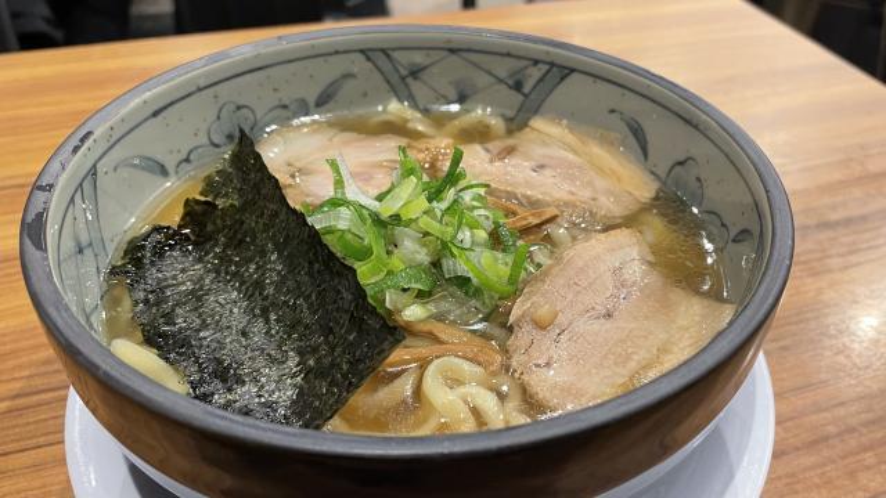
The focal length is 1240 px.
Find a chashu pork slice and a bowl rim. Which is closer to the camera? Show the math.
Chashu pork slice: at (553, 170), depth ~ 44.4 cm
Bowl rim: at (385, 444), depth ~ 27.4 cm
Depths: 27.4 < 44.4
Closer to the camera: bowl rim
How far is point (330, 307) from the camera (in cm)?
34.7
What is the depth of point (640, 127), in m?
0.429
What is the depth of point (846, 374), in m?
0.403
